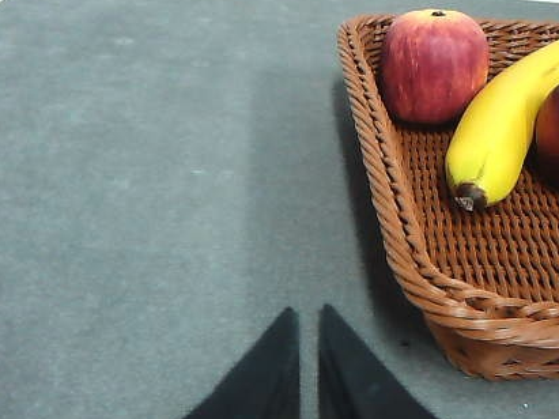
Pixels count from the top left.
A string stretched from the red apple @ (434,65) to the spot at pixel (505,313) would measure 8 inches.
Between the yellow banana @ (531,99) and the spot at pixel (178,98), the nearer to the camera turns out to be the yellow banana @ (531,99).
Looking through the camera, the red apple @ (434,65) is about 14 inches away.
